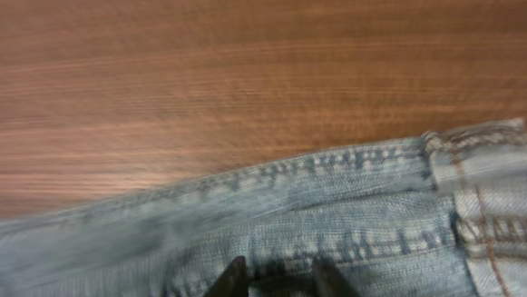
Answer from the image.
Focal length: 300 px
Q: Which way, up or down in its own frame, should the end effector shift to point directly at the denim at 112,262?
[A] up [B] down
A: [B]
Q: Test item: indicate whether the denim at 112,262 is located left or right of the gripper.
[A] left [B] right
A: [A]
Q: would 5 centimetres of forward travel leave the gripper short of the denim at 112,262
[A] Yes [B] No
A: [B]
